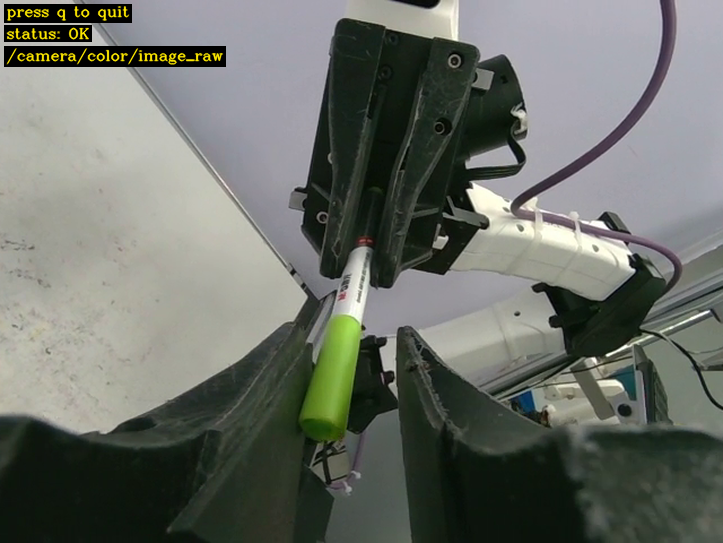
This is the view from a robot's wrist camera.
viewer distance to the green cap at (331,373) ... 126 millimeters
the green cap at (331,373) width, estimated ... 11 millimeters
